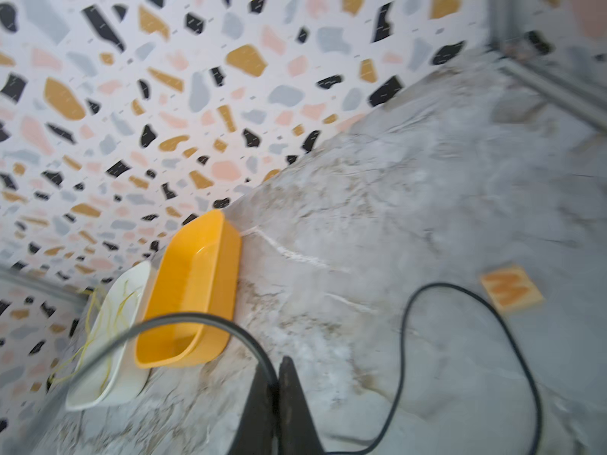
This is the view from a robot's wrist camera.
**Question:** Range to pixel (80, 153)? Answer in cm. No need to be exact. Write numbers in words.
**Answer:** forty-six centimetres

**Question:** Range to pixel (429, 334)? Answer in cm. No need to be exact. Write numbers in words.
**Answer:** twenty-five centimetres

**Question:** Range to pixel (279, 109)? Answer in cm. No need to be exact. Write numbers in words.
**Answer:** forty-six centimetres

